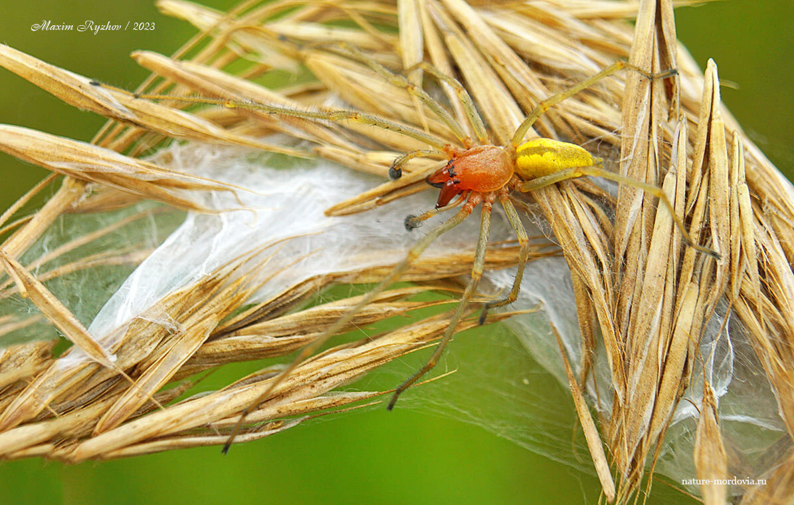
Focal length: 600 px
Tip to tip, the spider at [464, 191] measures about 1.5 inches.
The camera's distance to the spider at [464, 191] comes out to 1.6 inches.
